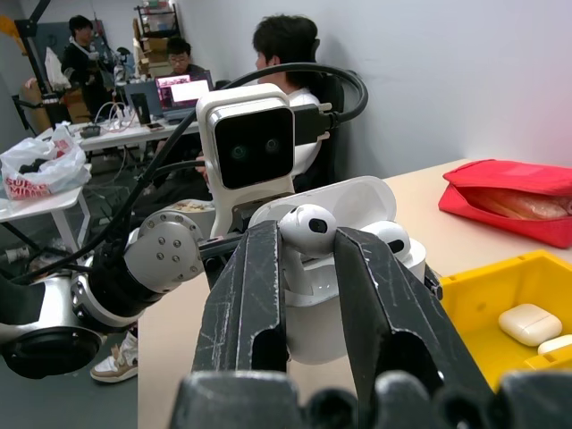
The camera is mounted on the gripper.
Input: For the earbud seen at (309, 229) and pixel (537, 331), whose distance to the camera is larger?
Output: Pixel (537, 331).
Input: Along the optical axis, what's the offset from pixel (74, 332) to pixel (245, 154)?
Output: -0.101m.
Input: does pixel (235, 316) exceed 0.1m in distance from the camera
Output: No.
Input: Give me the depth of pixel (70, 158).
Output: 1.549m.
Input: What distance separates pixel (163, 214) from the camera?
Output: 0.265m.
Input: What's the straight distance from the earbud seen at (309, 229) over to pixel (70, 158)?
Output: 1.754m.
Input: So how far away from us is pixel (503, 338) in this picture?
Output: 0.368m.
